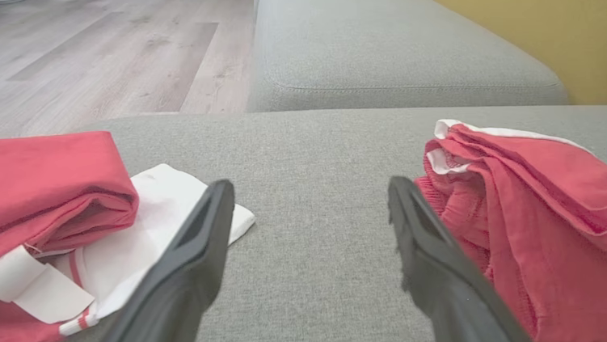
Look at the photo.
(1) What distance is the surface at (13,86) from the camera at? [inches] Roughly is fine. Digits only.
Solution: 58
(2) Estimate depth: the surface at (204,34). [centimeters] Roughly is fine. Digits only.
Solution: 211
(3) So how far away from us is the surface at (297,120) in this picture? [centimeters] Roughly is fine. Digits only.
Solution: 45
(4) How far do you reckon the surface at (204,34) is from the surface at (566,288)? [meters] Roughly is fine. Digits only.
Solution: 2.17
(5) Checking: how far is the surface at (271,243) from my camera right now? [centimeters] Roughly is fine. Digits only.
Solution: 27
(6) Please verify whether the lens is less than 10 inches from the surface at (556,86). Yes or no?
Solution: no
